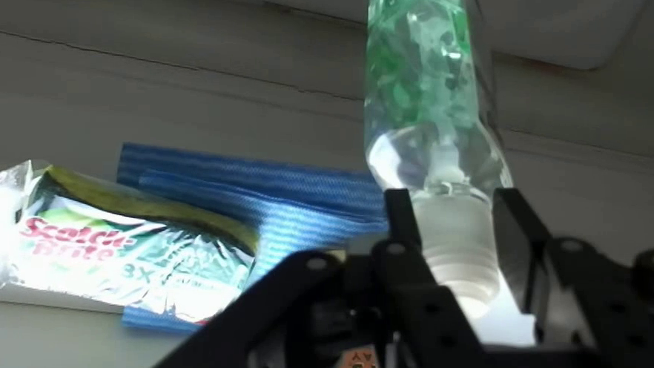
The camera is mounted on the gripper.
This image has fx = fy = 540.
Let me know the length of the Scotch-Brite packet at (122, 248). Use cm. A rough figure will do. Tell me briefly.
I'd guess 12 cm.
